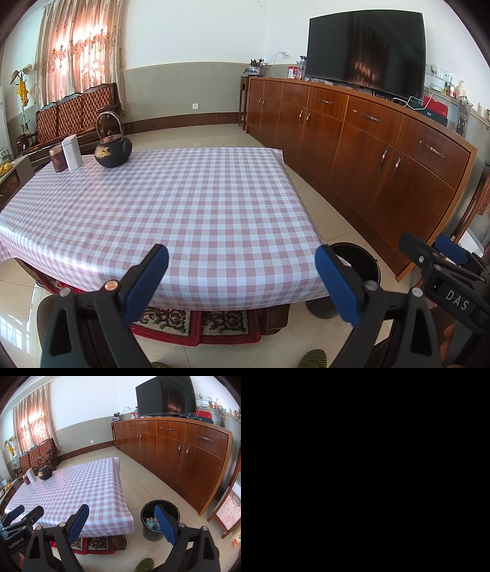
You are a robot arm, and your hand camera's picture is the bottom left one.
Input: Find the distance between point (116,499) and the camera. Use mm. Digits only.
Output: 339
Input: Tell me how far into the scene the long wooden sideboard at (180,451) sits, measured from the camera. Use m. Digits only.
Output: 0.683
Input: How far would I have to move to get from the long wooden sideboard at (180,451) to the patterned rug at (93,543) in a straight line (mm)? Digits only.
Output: 1011
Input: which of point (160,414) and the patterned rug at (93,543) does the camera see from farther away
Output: point (160,414)
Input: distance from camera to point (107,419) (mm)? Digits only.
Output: 2321
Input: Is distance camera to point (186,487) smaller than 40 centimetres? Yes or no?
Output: no
